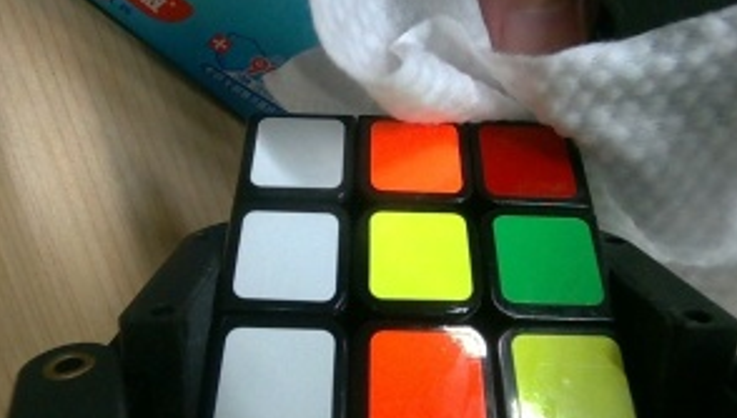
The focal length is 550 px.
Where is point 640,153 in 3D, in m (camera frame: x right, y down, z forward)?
(0.056, -0.011, 0.115)

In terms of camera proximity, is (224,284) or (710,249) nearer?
(224,284)

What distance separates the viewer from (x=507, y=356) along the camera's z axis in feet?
0.25

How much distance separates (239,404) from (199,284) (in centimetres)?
1.8

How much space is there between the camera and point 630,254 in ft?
0.30

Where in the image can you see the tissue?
(693, 101)

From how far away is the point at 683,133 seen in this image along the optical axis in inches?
4.43

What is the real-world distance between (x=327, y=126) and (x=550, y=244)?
0.04 m

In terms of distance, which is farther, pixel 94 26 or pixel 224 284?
pixel 94 26

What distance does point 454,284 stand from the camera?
84 millimetres

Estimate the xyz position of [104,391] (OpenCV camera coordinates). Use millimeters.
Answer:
(-30, 21, 60)

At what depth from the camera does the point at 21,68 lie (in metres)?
0.15

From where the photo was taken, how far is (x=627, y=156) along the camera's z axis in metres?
0.11

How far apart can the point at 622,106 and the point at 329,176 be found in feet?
0.20

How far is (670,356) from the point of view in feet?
0.23

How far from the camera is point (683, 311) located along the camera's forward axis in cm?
7.1

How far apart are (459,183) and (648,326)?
36 millimetres

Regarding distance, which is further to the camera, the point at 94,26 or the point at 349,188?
the point at 94,26
